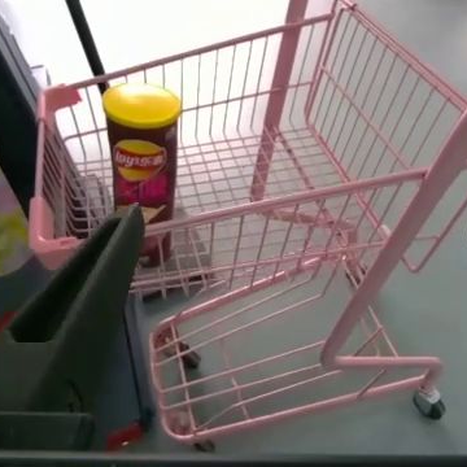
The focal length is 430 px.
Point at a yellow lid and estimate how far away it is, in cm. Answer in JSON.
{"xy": [142, 105], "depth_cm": 38.8}
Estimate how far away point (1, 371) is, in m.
0.069
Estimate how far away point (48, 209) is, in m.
0.442
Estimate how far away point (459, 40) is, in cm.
224.1
